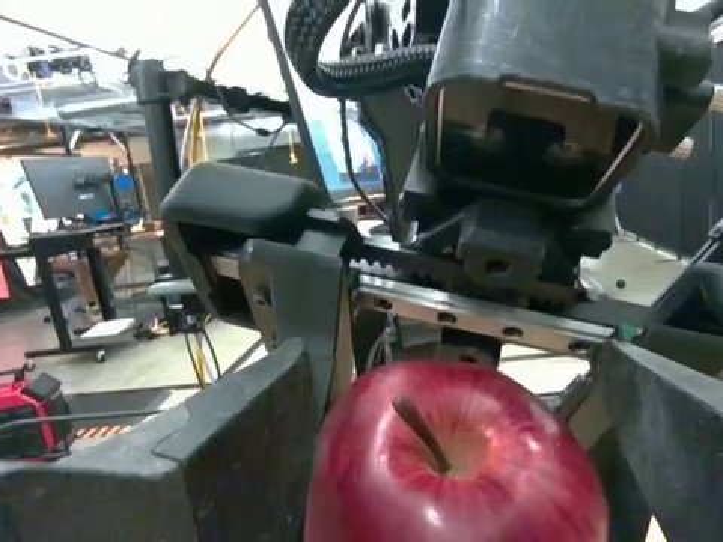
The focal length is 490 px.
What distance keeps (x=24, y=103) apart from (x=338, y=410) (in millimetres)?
5802

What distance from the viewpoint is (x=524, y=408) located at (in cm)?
10.6

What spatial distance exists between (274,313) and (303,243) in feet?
0.07

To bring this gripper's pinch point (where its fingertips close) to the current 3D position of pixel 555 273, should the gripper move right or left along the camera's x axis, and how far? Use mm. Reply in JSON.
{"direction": "right", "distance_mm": 33}

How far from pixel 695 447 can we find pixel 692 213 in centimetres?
436.3

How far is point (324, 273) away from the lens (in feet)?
0.40

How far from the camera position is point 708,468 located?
0.07m

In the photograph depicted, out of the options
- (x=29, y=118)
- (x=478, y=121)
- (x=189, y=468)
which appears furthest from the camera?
(x=29, y=118)

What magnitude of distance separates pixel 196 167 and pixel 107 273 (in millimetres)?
4378

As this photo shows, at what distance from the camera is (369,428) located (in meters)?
0.10

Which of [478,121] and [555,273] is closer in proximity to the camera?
[478,121]

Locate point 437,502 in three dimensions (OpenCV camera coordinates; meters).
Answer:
(0.014, 0.042, 0.086)

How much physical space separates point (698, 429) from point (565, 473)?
0.03 m

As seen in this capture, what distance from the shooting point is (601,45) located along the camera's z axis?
0.306 ft

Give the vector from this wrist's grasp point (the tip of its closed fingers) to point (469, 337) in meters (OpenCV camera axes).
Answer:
(0.013, 0.002, 0.049)

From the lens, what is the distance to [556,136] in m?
0.11

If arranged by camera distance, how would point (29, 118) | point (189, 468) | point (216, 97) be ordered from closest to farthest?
point (189, 468) < point (216, 97) < point (29, 118)

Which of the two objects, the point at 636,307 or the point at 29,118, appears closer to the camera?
the point at 636,307

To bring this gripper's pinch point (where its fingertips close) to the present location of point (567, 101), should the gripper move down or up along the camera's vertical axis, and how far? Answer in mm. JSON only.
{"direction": "up", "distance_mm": 54}

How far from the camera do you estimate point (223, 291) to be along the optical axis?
0.543ft

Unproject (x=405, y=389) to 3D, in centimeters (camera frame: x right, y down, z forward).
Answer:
(1.0, 2.6, 10.7)

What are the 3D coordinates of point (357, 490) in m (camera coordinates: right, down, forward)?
(-0.001, 0.041, 0.092)

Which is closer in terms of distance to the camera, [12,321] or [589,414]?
[589,414]

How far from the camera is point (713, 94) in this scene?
0.10 meters

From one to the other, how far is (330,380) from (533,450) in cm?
5.1

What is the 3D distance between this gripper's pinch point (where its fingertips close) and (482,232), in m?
0.04

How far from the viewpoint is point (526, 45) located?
0.10 meters
